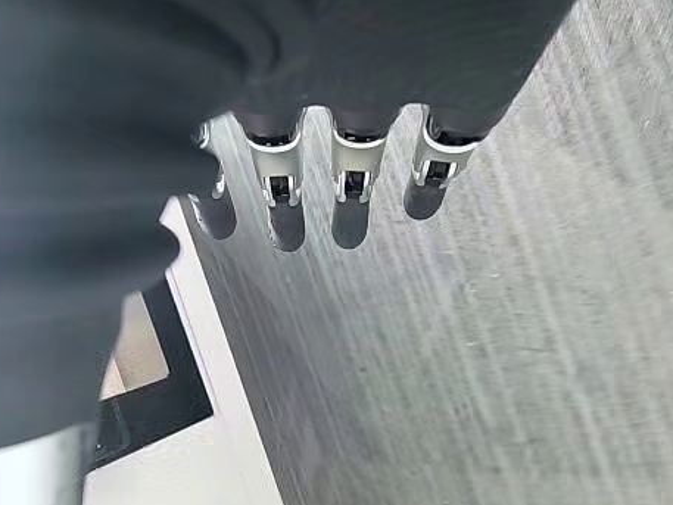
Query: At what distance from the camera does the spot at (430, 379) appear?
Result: 34.4 inches
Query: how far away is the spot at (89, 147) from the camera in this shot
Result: 2.0 inches
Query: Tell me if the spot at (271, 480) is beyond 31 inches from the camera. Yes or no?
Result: Yes
